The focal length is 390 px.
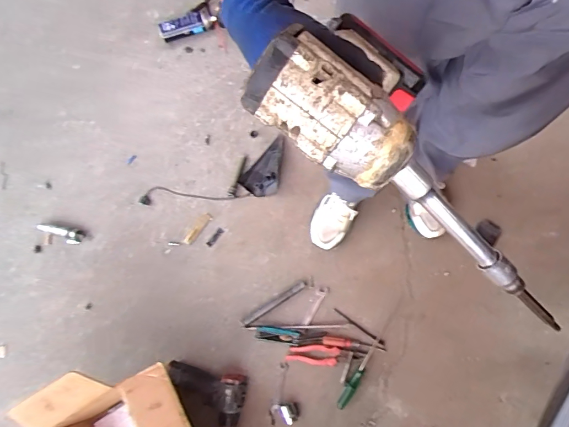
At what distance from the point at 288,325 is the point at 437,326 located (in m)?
0.35

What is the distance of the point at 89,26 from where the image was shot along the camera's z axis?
1090mm

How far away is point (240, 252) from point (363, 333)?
36.2cm

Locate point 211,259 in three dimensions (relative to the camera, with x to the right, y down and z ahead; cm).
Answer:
(-18.5, 11.7, 101.4)

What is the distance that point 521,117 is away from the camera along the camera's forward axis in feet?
2.11

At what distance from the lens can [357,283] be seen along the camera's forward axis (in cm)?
97.0

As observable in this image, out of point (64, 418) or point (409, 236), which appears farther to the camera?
point (409, 236)

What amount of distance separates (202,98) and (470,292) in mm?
878

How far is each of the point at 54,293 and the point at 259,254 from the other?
0.51 m

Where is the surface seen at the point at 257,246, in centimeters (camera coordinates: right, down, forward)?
(-6.9, 8.5, 102.2)

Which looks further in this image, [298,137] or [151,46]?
[151,46]

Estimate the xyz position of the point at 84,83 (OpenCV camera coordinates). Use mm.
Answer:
(-519, -338, 1036)

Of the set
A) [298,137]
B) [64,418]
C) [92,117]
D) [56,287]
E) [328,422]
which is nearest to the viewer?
[298,137]

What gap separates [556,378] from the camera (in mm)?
859

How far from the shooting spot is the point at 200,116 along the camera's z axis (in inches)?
44.07

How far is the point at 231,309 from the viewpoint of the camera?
3.199ft

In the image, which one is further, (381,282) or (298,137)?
(381,282)

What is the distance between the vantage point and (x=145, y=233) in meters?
1.03

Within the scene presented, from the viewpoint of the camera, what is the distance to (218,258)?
1016 millimetres

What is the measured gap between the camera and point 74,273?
3.231 feet

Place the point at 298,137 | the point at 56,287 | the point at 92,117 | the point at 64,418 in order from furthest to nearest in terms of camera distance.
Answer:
1. the point at 92,117
2. the point at 56,287
3. the point at 64,418
4. the point at 298,137

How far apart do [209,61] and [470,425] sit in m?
1.14

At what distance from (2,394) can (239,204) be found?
68.4 centimetres
